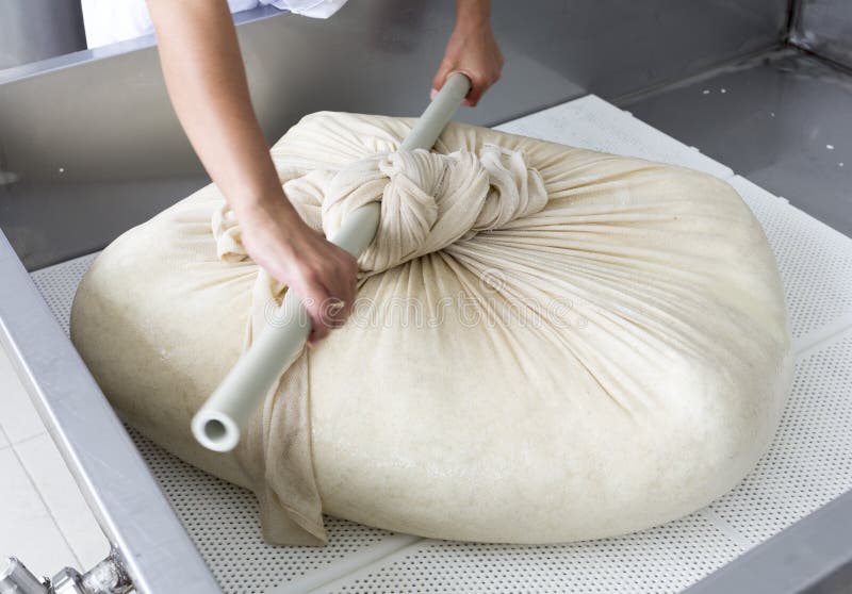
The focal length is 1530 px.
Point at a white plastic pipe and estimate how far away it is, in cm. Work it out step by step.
Position in the image: (294, 315)
Edge pixels: (205, 446), (463, 76)
Size in pixels = √((463 − 205)² + (446 − 76)²) = 451 px
Actual size ≈ 36.2 cm
Depth = focal length × actual size ÷ size in pixels = 1530 × 36.2 ÷ 451 = 122.8 cm
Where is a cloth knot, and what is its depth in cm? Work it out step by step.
Position in the image: (414, 199)
Edge pixels: (213, 221), (542, 186)
Size in pixels = √((542 − 213)² + (221 − 186)²) = 331 px
Actual size ≈ 31.8 cm
Depth = focal length × actual size ÷ size in pixels = 1530 × 31.8 ÷ 331 = 147.0 cm
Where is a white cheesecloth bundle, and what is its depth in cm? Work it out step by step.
Position in the image: (465, 336)
Edge pixels: (71, 326), (785, 347)
Size in pixels = √((785 − 71)² + (347 − 326)²) = 714 px
Actual size ≈ 66.2 cm
Depth = focal length × actual size ÷ size in pixels = 1530 × 66.2 ÷ 714 = 141.9 cm
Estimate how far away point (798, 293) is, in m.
1.73
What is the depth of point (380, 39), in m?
1.98
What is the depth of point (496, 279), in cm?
146.7
